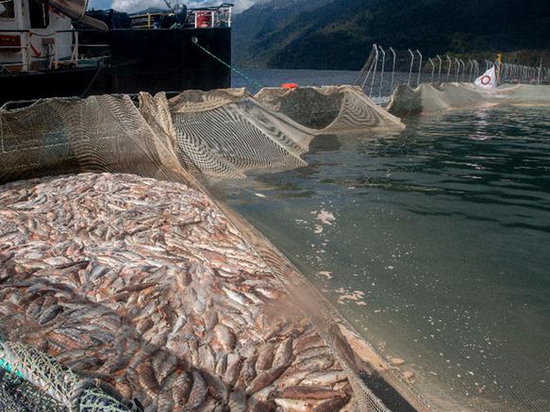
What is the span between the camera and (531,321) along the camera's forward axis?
6821 mm

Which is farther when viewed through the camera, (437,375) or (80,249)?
(80,249)

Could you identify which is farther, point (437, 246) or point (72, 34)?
point (72, 34)

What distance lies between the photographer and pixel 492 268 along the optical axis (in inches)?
331

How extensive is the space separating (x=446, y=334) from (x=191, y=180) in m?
5.97

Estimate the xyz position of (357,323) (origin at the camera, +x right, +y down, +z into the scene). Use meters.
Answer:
(1.02, 1.53, 6.26)

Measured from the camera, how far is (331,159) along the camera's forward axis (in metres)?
16.2

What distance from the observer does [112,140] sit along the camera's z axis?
10.4m

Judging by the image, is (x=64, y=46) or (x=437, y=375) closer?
(x=437, y=375)

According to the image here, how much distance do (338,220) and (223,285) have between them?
4725mm

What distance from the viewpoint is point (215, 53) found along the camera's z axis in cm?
2707

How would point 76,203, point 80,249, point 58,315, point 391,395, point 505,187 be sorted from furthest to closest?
point 505,187 > point 76,203 > point 80,249 > point 58,315 > point 391,395

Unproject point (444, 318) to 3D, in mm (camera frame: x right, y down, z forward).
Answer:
(2224, 1504, 6650)

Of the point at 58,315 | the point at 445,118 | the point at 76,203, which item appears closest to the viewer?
the point at 58,315

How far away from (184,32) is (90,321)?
72.3ft

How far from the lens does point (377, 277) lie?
7704mm

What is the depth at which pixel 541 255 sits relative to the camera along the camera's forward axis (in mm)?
9038

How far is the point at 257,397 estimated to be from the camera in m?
4.47

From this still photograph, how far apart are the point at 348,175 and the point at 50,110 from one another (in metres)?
8.62

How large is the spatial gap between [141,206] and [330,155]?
9.90 m

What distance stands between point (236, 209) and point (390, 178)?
5.83 meters

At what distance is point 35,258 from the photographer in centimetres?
641

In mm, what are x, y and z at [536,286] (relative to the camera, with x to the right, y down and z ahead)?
(3961, 1226, 7841)
